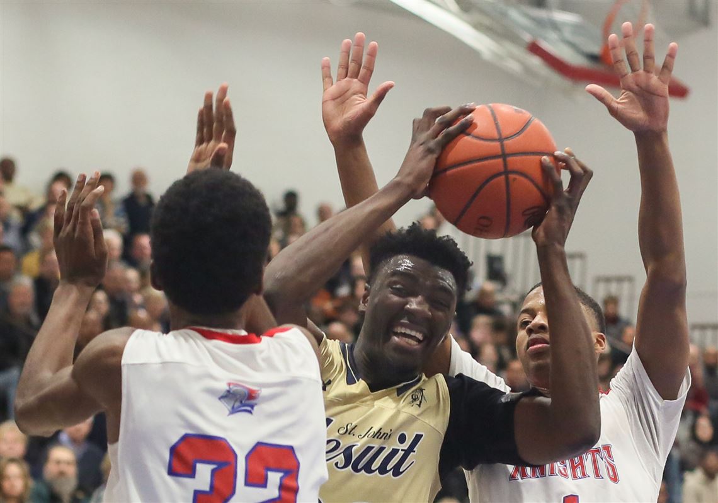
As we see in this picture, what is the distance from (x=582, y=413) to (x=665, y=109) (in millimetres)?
1108

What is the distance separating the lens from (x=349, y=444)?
305cm

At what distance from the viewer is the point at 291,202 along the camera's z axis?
13.6 metres

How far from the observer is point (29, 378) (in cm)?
244

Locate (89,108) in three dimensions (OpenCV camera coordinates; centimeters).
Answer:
(-365, -193, 1338)

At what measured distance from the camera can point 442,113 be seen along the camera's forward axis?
304 centimetres

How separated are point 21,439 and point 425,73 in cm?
1037

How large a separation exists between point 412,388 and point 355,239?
2.52ft

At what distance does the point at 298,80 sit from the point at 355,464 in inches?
489

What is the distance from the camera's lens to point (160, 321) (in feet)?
30.9

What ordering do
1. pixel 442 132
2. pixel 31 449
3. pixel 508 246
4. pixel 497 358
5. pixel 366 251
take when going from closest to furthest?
pixel 442 132 → pixel 366 251 → pixel 31 449 → pixel 497 358 → pixel 508 246

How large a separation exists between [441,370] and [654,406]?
2.45ft

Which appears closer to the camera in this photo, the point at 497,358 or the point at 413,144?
the point at 413,144

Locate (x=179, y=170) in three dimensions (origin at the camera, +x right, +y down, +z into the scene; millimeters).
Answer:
(-2537, -1146, 13984)

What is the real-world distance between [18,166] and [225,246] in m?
11.1

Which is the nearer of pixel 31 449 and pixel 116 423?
pixel 116 423

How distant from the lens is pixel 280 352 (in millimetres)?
2383

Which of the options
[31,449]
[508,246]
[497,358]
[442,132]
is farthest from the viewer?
[508,246]

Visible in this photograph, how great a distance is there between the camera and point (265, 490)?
2.21 meters

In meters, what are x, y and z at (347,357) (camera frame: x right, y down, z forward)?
(-0.04, 0.36, 3.33)

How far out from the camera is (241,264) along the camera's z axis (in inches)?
91.4

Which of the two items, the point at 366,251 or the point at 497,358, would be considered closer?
the point at 366,251

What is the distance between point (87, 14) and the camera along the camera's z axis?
13.4 metres
